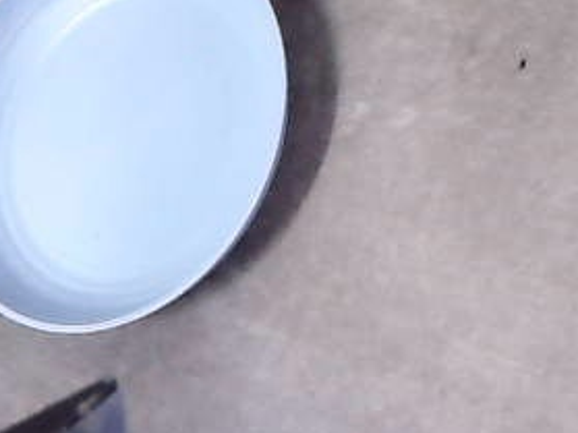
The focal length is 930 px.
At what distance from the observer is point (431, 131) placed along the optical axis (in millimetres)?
397

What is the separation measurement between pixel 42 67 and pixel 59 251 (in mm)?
98

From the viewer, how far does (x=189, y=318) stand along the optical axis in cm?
43.8

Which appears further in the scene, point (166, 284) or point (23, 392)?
point (23, 392)

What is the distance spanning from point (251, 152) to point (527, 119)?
12.7cm

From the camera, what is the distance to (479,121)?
38.7 centimetres

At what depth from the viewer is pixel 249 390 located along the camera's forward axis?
0.415 metres

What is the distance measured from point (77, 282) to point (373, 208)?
0.151 metres

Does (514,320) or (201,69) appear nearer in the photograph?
(514,320)

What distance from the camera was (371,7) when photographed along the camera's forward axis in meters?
0.425

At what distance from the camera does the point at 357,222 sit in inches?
15.98

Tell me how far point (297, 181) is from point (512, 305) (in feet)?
0.384

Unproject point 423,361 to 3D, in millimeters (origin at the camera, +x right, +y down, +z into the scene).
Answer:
(55, 60, 378)

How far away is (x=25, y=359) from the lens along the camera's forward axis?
1.572 feet

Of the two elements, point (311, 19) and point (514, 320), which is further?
point (311, 19)

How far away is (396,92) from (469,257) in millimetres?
84

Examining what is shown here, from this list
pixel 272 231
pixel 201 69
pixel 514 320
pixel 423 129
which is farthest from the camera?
pixel 201 69

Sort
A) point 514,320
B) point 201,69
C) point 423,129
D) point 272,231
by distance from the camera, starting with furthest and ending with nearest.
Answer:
1. point 201,69
2. point 272,231
3. point 423,129
4. point 514,320

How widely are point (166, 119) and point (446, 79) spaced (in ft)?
0.463

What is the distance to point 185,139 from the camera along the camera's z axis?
45.5 cm

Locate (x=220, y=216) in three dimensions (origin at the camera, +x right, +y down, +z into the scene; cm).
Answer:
(-3.0, 0.0, 43.2)

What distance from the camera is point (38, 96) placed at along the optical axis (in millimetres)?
501

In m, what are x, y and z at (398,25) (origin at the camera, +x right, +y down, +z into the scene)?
(0.049, -0.086, 0.416)
